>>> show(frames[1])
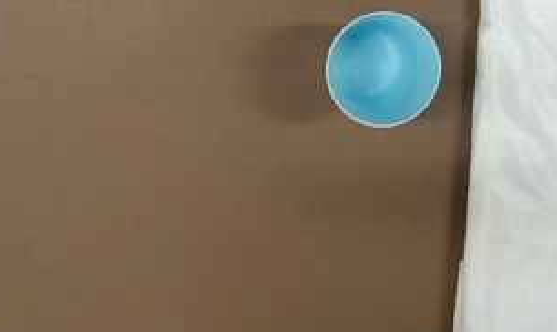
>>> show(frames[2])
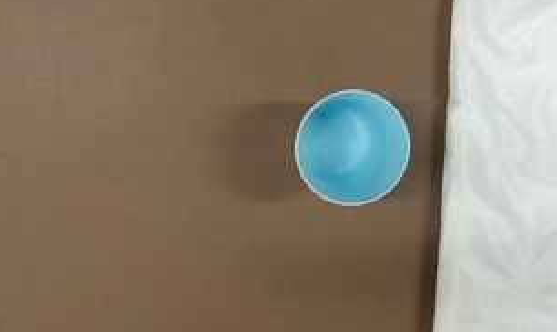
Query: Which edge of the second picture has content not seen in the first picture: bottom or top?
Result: Top
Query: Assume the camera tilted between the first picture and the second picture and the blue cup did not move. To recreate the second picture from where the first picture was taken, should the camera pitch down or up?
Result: Up
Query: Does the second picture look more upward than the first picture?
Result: Yes
